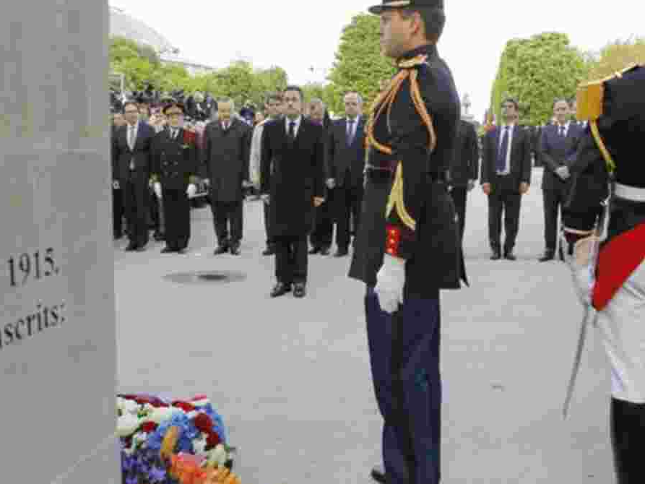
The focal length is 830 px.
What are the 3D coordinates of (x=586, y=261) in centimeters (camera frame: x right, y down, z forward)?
(99, 7, 308)

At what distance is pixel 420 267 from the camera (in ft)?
11.1

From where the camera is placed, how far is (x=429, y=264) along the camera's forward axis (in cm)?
338

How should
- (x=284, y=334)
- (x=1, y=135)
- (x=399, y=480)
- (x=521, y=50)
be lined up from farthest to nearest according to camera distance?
(x=521, y=50)
(x=284, y=334)
(x=399, y=480)
(x=1, y=135)

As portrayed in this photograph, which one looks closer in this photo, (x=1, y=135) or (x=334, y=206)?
(x=1, y=135)

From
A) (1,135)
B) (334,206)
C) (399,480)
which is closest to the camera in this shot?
(1,135)

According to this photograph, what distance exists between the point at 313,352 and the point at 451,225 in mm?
2784

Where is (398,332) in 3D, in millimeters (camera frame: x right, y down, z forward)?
(307, 366, 3343)

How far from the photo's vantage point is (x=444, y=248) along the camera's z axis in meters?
3.41

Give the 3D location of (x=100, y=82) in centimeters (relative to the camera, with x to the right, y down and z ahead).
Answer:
(-71, -51, 266)

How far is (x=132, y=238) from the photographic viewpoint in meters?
11.9

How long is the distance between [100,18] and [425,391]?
1.89m

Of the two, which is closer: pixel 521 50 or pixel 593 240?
pixel 593 240

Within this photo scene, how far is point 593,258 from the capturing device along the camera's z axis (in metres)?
3.07

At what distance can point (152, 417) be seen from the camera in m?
3.60

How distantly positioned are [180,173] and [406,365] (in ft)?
29.3

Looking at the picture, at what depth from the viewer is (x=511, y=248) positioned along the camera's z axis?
11078 mm

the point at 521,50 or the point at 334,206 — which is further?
the point at 521,50

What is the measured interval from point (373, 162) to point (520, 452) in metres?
1.69

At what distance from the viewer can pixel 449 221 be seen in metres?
3.44

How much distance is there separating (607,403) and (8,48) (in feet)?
13.0

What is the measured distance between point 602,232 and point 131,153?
9.86 meters

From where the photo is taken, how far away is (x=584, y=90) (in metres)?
2.95
